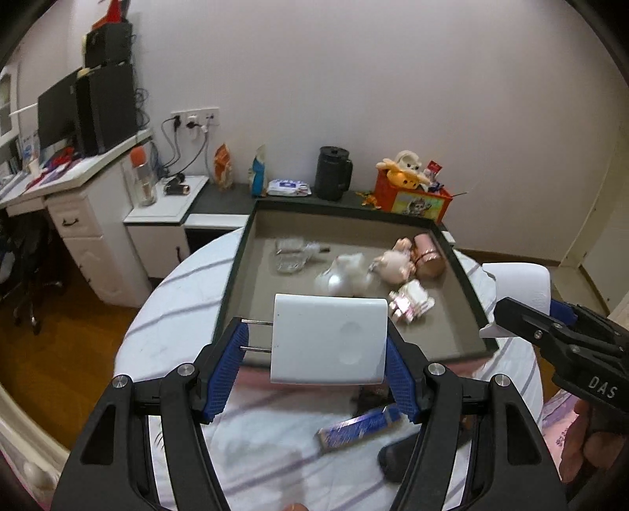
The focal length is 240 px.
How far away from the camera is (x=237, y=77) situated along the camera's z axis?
2.619ft

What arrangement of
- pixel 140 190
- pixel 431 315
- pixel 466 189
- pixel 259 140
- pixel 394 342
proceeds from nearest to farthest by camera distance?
pixel 394 342 < pixel 431 315 < pixel 140 190 < pixel 259 140 < pixel 466 189

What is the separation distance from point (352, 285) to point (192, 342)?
0.606 ft

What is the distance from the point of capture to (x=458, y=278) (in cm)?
27.8

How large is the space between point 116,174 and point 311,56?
0.940m

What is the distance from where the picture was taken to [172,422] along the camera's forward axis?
0.048 metres

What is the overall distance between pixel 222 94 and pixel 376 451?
1.216 metres

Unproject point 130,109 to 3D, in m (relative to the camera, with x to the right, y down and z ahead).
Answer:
(-0.800, -0.668, 0.706)

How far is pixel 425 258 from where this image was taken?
1.001 feet

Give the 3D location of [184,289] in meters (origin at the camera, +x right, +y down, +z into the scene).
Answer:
(-0.156, 0.038, 0.274)

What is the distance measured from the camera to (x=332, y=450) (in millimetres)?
163

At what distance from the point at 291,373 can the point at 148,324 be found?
8.95 inches

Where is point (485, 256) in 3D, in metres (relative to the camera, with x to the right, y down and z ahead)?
(1.429, -0.016, 1.580)

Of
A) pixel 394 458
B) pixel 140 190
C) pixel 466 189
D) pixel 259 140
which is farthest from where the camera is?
pixel 466 189

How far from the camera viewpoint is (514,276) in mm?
116

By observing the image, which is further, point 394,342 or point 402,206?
point 402,206

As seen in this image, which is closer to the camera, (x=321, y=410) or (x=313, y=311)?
(x=313, y=311)

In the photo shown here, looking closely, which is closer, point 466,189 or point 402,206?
point 402,206

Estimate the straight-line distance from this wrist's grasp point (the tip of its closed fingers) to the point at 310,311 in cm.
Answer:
3.6

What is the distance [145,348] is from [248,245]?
18.2 cm

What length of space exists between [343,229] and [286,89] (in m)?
0.859

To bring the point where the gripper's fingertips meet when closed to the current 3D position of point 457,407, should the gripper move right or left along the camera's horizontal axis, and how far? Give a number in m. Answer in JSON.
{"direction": "right", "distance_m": 0.045}

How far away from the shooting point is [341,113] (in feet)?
3.086

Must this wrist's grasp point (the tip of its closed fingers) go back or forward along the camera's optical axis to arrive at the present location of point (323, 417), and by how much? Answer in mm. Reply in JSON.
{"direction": "forward", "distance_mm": 56}

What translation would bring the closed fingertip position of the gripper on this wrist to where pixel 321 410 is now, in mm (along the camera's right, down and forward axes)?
(12, 105, 61)

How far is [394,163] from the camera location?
35.54 inches

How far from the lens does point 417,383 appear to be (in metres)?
0.068
